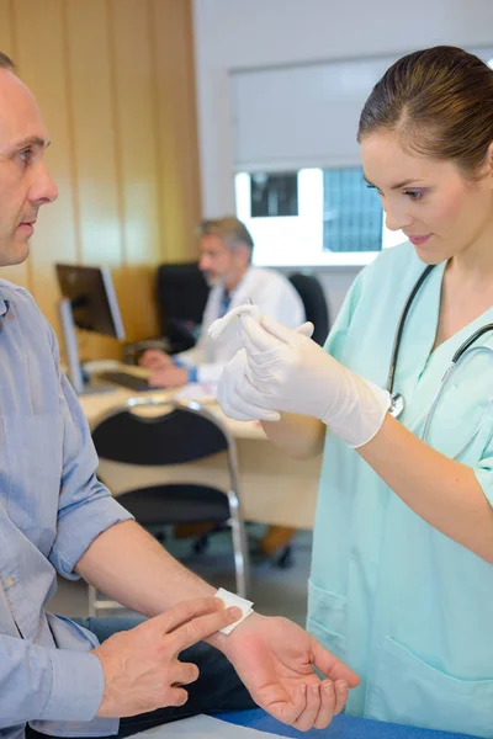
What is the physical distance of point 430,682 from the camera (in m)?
1.11

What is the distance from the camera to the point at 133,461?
2.56m

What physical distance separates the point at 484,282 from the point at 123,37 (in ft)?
11.6

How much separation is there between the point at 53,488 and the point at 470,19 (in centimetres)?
395

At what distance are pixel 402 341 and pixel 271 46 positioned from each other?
12.4ft

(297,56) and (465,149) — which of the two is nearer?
(465,149)

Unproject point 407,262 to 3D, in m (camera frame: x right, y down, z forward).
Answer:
(0.28, -0.18, 1.32)

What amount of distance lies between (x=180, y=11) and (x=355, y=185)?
150 cm

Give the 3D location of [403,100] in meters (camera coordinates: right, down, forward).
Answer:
(0.22, -0.39, 1.09)

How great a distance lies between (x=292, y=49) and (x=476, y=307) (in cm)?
375

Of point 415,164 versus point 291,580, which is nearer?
point 415,164

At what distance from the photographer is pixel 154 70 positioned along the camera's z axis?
446 cm

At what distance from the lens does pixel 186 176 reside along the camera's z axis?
4883 millimetres

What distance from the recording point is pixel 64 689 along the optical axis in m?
0.91

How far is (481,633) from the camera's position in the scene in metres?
1.10

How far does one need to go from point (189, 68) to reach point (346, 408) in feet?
14.0

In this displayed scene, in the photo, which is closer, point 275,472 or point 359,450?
point 359,450

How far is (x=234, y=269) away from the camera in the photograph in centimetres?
358

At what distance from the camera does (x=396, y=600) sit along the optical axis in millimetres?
1165

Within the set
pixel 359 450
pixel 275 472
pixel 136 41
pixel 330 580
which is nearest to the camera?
pixel 359 450

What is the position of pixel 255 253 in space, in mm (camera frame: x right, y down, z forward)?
(60, -756, 4957)

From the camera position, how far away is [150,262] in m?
4.58

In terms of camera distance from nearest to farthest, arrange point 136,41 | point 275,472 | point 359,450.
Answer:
point 359,450, point 275,472, point 136,41
